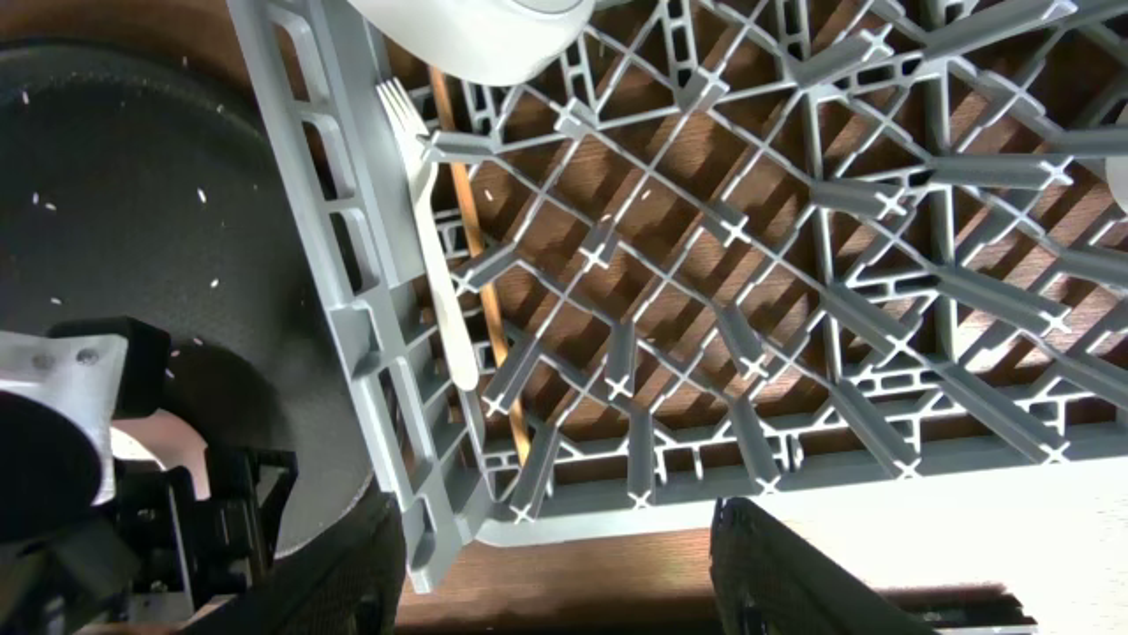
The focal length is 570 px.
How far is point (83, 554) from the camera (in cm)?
20.8
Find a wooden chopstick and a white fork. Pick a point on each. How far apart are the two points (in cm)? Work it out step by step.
Wooden chopstick: at (464, 193), depth ~ 29.0 cm
White fork: at (409, 126), depth ~ 28.2 cm
Offset in the image plane ~ 4.1 cm
Depth offset = 29.0 - 28.2 = 0.8 cm
Distance = sqrt(offset in the image plane**2 + depth offset**2) = sqrt(4.1**2 + 0.8**2) = 4.2 cm
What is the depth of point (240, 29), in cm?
20.8
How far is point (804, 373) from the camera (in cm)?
30.0
